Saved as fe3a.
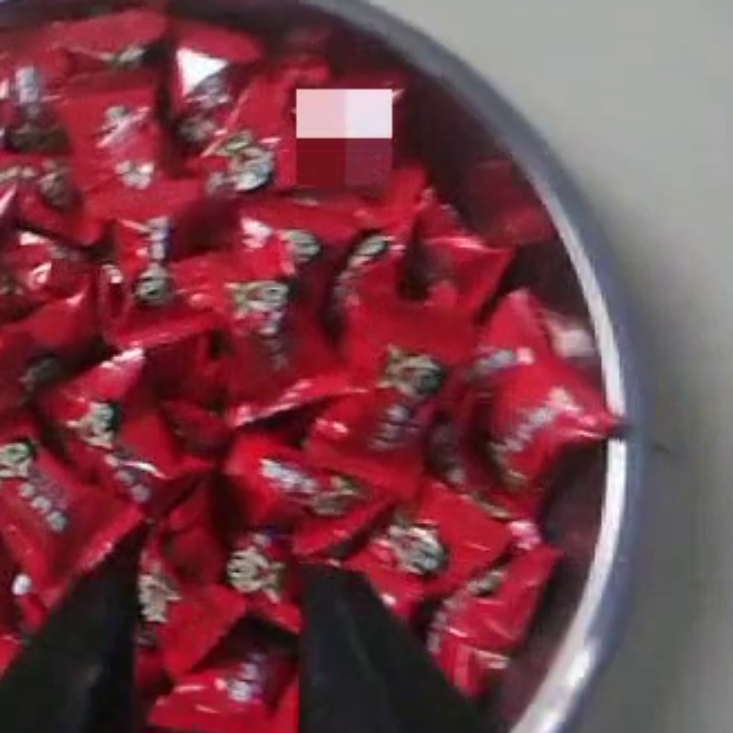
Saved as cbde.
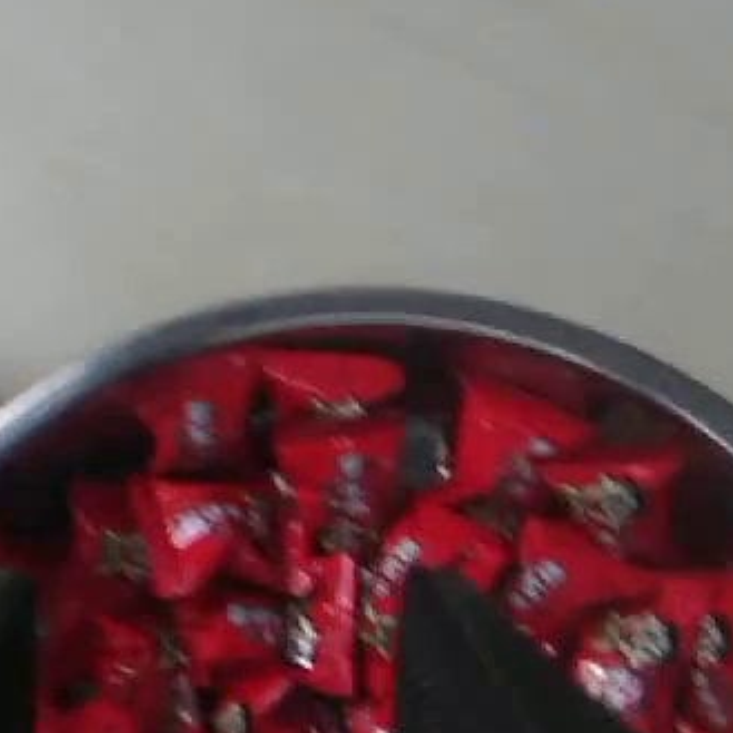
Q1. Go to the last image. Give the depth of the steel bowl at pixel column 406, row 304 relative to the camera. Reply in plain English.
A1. Approximately 22.3cm.

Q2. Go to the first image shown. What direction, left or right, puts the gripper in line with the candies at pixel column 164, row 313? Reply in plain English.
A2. Hmm, left.

